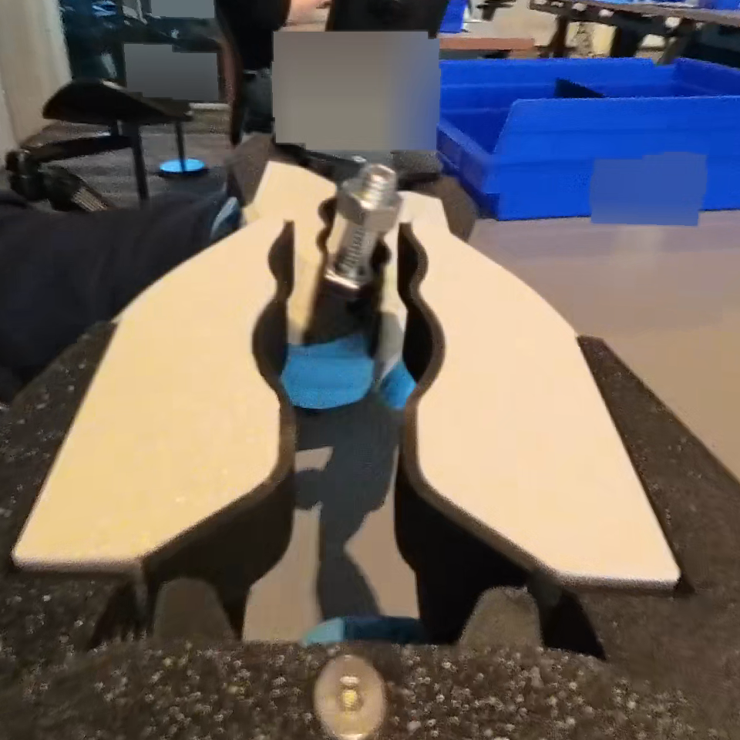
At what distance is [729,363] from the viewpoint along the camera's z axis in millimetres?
350

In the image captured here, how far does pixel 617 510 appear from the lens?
7.5cm

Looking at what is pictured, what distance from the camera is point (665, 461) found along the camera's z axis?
0.081m

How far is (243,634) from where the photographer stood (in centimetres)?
21.6

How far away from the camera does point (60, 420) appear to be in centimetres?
7.9

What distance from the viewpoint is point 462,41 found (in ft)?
5.449

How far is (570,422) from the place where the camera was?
0.084 m

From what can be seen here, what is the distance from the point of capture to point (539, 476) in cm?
7.8

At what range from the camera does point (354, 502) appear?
0.857 feet

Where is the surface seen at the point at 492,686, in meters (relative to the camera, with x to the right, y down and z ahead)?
(0.010, 0.025, 0.057)
